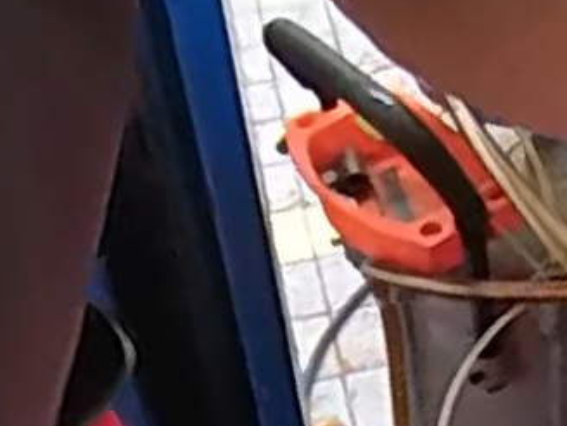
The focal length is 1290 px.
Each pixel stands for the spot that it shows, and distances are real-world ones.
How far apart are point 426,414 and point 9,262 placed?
906 millimetres

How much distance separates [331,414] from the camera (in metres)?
1.933

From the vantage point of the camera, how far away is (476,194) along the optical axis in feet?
3.406

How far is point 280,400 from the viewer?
1.327 metres

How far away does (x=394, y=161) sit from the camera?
116.1cm

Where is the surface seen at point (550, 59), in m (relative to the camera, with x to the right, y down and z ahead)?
(0.071, -0.041, 0.343)

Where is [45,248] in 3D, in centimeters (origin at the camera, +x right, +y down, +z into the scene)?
(-6.9, 1.1, 38.2)

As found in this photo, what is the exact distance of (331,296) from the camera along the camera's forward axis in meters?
2.088

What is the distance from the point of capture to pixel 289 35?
41.91 inches

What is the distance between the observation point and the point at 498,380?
1.183 meters

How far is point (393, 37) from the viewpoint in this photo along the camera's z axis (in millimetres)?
380

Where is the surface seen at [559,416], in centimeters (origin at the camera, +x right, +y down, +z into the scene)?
(24.8, 18.3, 114.2)

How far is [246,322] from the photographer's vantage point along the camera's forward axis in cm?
126.7
